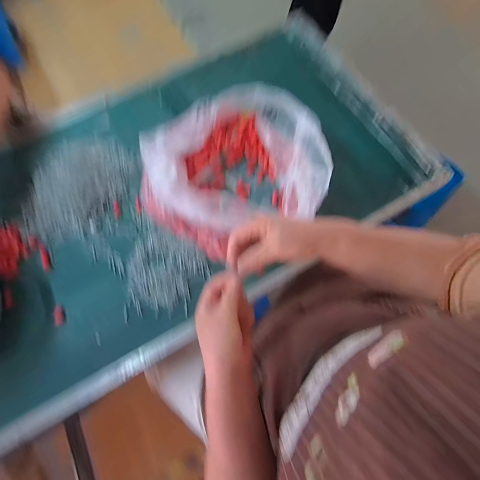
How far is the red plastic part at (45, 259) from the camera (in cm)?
49.5
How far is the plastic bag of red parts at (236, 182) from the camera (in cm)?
49.5
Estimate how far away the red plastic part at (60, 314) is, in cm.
46.3
